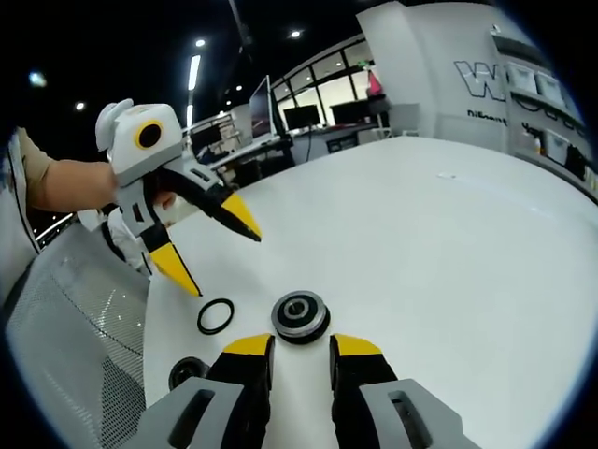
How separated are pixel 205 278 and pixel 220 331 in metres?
0.098

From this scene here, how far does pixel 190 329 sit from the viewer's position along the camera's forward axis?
16.6 centimetres

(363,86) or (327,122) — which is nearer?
(363,86)

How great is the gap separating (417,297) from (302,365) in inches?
4.19

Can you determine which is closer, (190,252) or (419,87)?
(190,252)

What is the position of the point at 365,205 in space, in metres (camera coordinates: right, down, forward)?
(0.101, -0.050, 0.295)

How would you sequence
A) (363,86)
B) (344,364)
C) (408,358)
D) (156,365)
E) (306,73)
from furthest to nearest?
(306,73), (363,86), (156,365), (408,358), (344,364)

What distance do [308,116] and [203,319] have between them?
2665mm

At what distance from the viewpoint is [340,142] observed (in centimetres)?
192.3

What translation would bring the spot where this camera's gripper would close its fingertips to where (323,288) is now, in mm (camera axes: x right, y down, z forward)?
(17, -14, 54)

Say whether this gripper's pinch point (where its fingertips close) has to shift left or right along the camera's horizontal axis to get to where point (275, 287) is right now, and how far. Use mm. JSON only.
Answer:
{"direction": "left", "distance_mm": 30}

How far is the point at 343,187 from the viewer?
1.237 ft

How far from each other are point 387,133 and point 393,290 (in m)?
2.404

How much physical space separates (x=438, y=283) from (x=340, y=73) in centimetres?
380.1

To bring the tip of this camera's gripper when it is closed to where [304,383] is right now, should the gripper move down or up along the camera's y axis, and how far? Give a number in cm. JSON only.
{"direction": "down", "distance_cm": 3.7}

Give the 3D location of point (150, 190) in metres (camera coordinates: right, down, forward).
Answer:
(-0.162, -0.051, 0.164)

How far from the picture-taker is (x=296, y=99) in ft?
11.868

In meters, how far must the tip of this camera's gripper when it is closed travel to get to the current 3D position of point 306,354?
0.024

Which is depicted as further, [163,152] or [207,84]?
[207,84]

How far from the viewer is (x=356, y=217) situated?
0.270 m

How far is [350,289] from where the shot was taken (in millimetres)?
170

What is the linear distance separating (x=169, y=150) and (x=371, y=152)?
25.18 inches

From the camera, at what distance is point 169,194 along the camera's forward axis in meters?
0.193

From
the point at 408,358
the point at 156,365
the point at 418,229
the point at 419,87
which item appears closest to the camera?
the point at 408,358

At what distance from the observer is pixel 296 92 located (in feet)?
11.459

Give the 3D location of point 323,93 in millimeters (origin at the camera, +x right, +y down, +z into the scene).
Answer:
(431, -2776, 3050)

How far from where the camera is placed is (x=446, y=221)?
210 mm
